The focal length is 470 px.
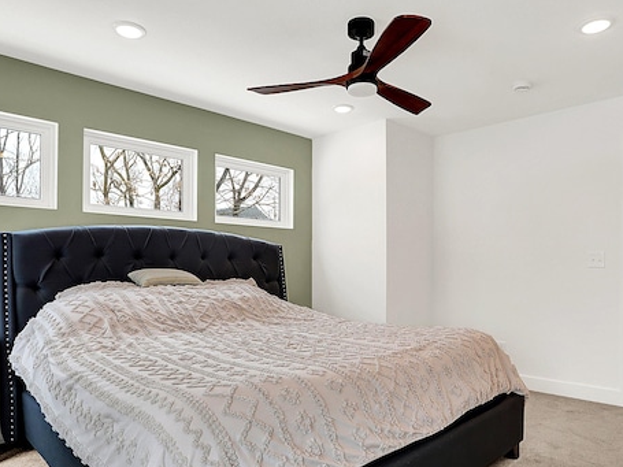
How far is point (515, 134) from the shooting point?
4167 millimetres

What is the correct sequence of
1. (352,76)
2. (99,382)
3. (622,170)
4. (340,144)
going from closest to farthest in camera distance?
(99,382)
(352,76)
(622,170)
(340,144)

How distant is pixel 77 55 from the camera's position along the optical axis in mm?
3005

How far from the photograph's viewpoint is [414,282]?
14.5 feet

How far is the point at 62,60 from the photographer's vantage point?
3.08 meters

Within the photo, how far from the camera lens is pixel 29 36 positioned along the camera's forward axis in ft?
9.10

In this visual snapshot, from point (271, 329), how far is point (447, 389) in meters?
1.02

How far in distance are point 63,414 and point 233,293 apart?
4.56 ft

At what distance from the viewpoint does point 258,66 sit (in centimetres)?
313

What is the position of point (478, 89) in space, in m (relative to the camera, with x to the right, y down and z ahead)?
(1.23, -1.05, 3.47)

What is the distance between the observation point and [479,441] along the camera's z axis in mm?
2167

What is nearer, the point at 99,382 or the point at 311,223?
the point at 99,382

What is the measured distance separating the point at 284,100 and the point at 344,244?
1.43 metres

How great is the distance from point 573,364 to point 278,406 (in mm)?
3253

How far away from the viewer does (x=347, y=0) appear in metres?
2.33

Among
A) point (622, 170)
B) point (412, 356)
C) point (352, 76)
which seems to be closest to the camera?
point (412, 356)

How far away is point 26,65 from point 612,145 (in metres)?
4.17

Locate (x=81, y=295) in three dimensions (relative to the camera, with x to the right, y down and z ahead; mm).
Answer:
(-1297, 352, 2712)

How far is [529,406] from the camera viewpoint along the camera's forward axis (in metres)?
3.49

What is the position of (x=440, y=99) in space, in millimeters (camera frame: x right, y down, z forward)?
(999, -1034, 3666)

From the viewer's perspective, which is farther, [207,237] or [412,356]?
[207,237]

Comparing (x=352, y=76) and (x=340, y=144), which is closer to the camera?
(x=352, y=76)

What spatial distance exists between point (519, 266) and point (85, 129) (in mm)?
3605
